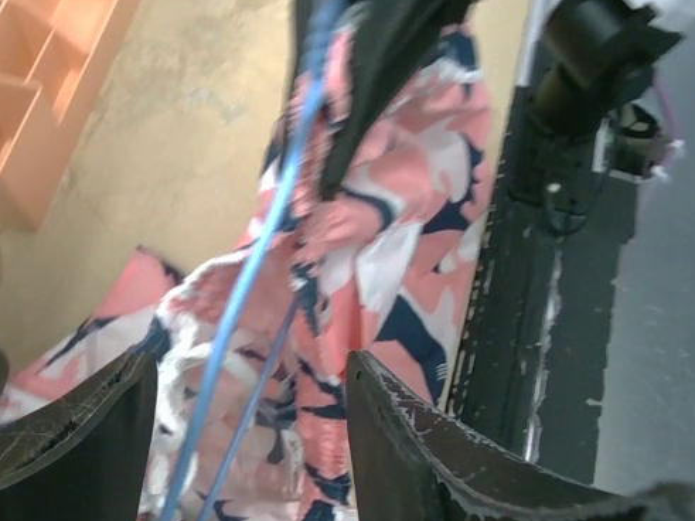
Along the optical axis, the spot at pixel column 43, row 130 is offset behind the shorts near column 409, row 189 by seventeen centimetres.
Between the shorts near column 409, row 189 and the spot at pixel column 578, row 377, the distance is twenty-seven centimetres.
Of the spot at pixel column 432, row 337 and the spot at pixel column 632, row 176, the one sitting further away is the spot at pixel column 632, row 176.
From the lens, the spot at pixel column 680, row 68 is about sixty-four centimetres away.
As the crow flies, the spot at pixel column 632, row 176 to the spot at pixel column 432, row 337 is twenty-five centimetres.
